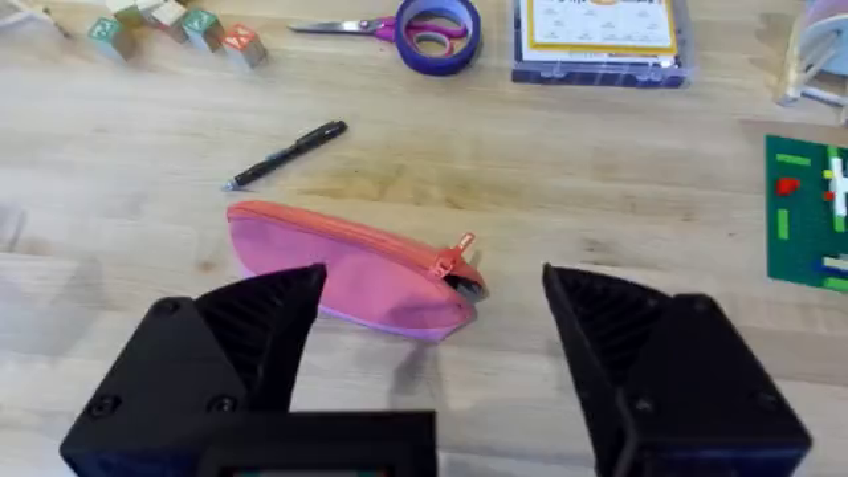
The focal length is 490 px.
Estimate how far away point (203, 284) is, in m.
0.47
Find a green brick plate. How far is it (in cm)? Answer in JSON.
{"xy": [806, 211], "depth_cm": 48.2}
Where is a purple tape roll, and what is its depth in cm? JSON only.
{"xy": [437, 31], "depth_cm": 56.0}
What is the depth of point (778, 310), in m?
0.45
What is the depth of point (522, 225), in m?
0.48
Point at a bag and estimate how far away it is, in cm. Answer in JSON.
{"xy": [353, 270], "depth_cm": 40.1}
